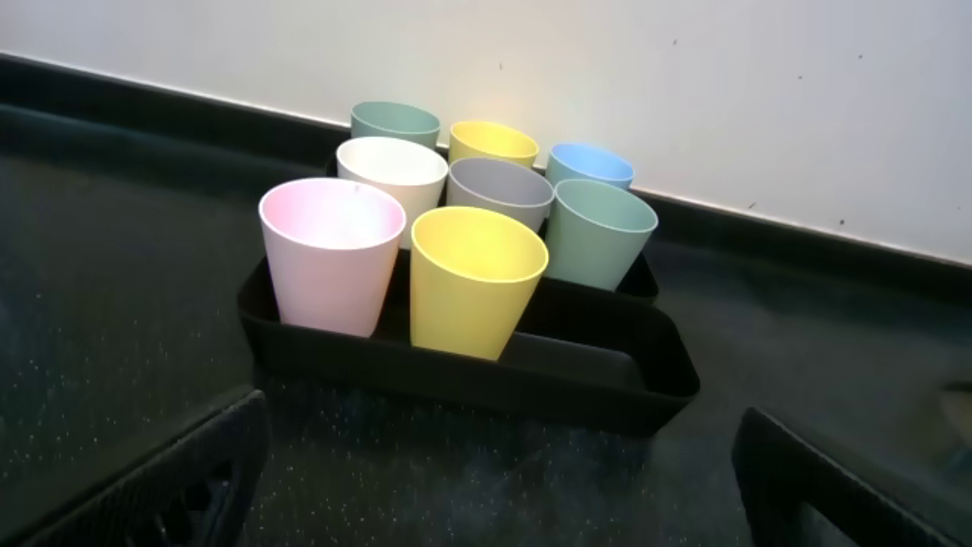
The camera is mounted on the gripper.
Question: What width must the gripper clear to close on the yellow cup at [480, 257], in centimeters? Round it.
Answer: 6 centimeters

